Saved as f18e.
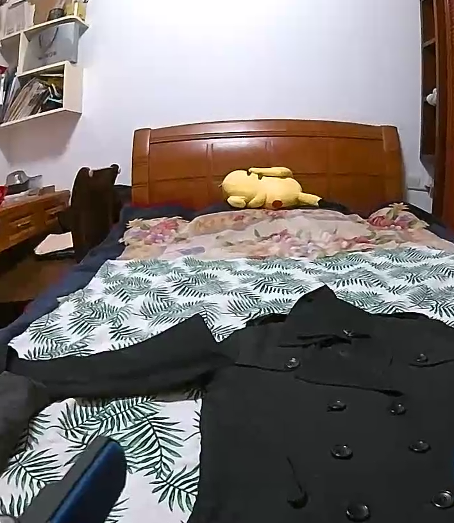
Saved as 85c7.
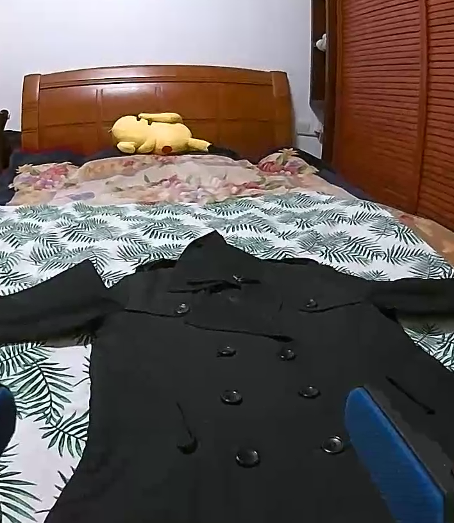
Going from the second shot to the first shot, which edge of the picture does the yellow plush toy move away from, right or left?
left

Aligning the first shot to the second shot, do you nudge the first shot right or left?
left

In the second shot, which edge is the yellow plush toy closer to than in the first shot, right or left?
left

